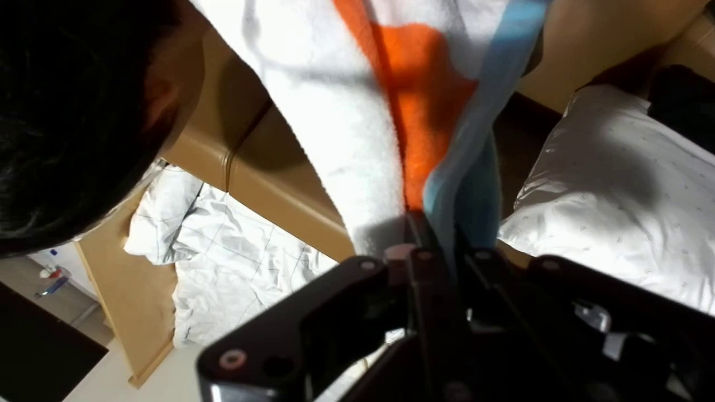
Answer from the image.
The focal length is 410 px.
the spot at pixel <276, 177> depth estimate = 0.78 meters
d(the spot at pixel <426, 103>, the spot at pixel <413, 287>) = 0.09 meters
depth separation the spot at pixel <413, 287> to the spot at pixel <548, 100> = 0.74 meters
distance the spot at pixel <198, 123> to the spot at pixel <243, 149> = 0.10 meters
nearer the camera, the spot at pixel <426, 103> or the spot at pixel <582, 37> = the spot at pixel <426, 103>
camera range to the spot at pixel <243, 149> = 0.78 meters
